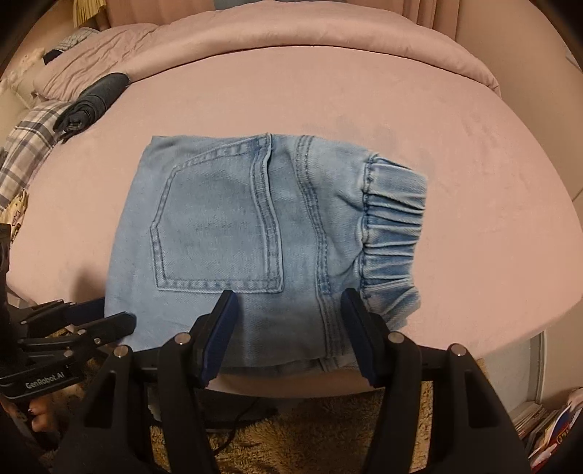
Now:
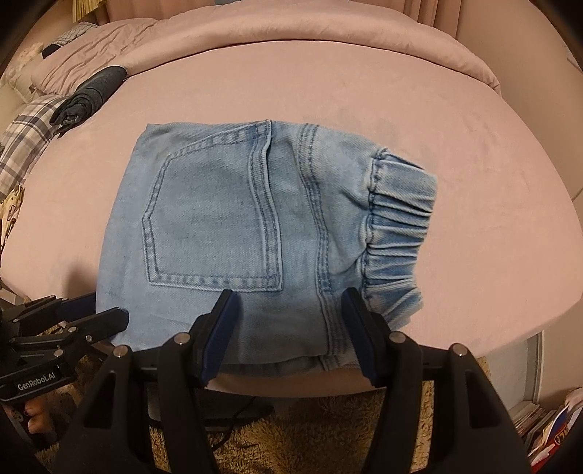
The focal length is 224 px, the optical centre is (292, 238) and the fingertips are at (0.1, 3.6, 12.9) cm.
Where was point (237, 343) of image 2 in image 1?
[237, 344]
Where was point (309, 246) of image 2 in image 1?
[309, 250]
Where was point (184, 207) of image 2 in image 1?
[189, 216]
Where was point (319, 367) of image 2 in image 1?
[319, 368]
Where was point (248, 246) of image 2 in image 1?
[250, 251]
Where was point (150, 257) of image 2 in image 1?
[158, 264]
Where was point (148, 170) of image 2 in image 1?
[154, 181]
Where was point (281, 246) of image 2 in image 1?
[282, 251]
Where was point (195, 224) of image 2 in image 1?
[199, 231]
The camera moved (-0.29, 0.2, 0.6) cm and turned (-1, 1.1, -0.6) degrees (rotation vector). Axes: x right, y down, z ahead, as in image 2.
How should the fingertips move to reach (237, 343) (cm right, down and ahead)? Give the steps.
In image 1: (237, 344)
Lens distortion: too large to triangulate
Depth ≈ 11.0 cm
Right of the camera ≈ -3.0 cm
Down from the camera ≈ 5.7 cm
Offset = (right, down, depth) − fingertips = (-3.0, 5.7, 11.0) − (0.1, 3.6, 12.9) = (-3.1, 2.1, -1.9) cm
Would the fingertips close on that exact spot? maybe
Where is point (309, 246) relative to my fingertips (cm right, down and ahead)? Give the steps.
In image 1: (309, 250)
Lens distortion: small
With the camera's turn undone = (309, 250) rotated by (1, -1.1, 0.6) degrees = (305, 246)
Disparity in x = 305 − 309 = -4 px, too small to triangulate
Depth ≈ 11.0 cm
Right of the camera = (x − centre x) × depth ÷ focal length = (309 − 292) × 11.0 ÷ 224 = 0.8 cm
Down from the camera = (y − centre y) × depth ÷ focal length = (246 − 238) × 11.0 ÷ 224 = 0.4 cm
Offset = (right, down, depth) − fingertips = (0.8, 0.4, 11.0) − (0.1, 3.6, 12.9) = (0.7, -3.2, -1.9) cm
Would the fingertips close on that exact spot? no
